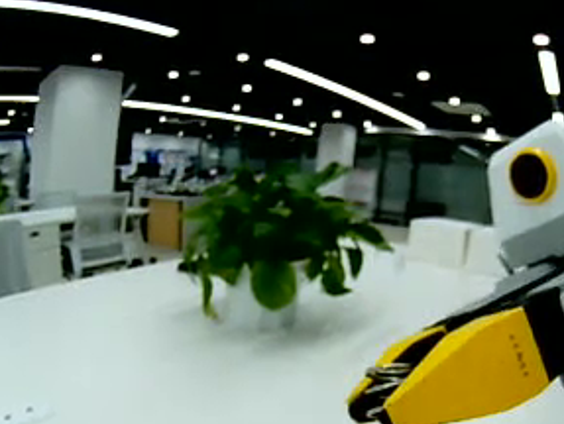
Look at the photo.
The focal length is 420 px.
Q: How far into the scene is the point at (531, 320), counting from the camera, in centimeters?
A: 10.3 cm
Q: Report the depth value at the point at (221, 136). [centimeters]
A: 633.5 cm
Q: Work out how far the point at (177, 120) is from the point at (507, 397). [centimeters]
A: 663.1 cm
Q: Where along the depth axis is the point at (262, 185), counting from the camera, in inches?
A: 28.0 in
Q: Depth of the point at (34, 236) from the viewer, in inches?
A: 94.3 in
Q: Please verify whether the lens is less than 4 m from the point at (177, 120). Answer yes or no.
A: no
